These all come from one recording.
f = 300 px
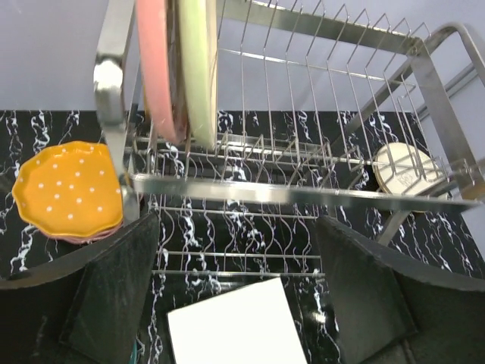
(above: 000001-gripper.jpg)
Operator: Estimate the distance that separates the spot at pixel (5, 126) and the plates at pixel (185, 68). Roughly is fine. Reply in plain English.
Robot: Estimated: 0.62 m.
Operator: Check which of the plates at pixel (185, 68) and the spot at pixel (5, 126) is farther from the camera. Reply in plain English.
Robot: The spot at pixel (5, 126) sits farther back.
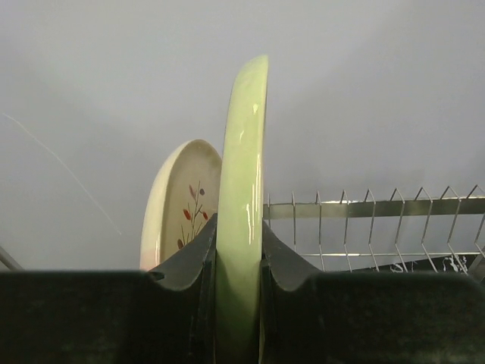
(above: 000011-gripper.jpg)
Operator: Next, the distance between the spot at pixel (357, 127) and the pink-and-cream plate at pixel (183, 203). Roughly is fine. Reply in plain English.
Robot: Close to 0.34 m.
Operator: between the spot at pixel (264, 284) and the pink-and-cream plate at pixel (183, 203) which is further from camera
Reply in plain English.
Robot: The pink-and-cream plate at pixel (183, 203) lies farther out.
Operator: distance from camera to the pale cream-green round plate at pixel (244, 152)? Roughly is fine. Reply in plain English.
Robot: I'd estimate 0.10 m.
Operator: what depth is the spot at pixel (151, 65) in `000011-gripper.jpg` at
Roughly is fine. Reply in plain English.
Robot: It's roughly 0.37 m from the lens.
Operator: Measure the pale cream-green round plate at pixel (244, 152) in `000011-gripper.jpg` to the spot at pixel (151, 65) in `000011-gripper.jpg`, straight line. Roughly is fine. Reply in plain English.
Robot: Estimated: 0.32 m.
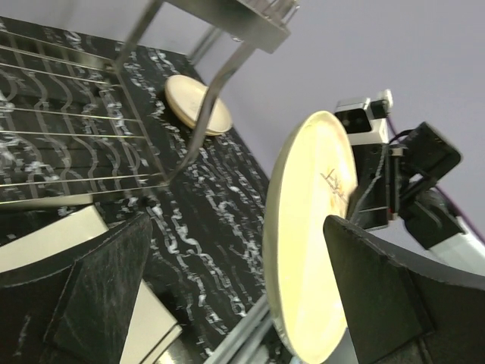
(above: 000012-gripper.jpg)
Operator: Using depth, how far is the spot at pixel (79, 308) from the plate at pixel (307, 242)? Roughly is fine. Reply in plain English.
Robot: Around 0.18 m, point to point.
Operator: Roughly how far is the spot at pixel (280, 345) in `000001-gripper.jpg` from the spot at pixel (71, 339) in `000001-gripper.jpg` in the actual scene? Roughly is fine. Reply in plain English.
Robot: 0.51 m
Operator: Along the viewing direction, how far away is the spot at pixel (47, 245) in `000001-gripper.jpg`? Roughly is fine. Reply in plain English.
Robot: It's roughly 0.52 m from the lens.
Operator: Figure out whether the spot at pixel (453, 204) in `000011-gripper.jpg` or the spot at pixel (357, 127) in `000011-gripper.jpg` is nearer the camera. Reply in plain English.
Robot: Should be the spot at pixel (453, 204) in `000011-gripper.jpg`.
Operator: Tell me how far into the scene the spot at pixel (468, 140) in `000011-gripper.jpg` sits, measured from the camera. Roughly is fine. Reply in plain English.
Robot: 0.49 m, roughly.
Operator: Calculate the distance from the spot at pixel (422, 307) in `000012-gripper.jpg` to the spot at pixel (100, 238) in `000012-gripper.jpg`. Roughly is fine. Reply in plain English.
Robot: Somewhere around 0.10 m.
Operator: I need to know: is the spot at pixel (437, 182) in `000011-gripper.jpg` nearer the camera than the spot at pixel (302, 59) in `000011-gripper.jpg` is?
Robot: Nope
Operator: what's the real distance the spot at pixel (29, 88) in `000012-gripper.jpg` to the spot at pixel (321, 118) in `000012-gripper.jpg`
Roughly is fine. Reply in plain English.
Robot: Straight line: 0.51 m.
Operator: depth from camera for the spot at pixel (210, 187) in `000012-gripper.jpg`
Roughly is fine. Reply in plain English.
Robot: It's about 0.69 m away.
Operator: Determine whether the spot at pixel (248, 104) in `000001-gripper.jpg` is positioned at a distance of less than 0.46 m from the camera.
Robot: Nope
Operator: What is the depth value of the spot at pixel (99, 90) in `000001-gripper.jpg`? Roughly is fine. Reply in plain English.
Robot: Its depth is about 0.21 m.
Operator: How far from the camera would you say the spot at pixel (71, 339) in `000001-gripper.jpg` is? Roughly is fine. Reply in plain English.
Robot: Depth: 0.07 m.
